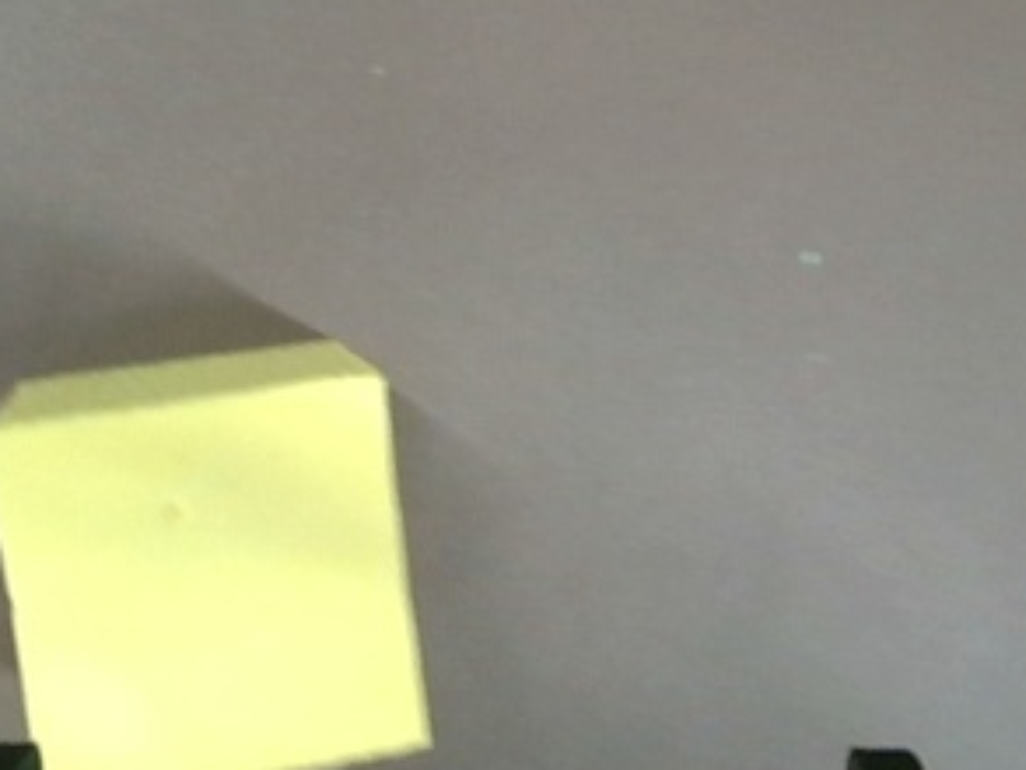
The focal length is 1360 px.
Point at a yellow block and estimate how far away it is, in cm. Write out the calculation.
Location: (194, 509)
Edges: (16, 608), (400, 543)
Apparent span = √((400 − 16)² + (608 − 543)²) = 389 px
Real span ≈ 5.8 cm
Depth = focal length × real span ÷ apparent span = 1360 × 5.8 ÷ 389 = 20.3 cm
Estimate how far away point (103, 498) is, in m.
0.203
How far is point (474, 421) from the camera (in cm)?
27.9
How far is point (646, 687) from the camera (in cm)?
29.3
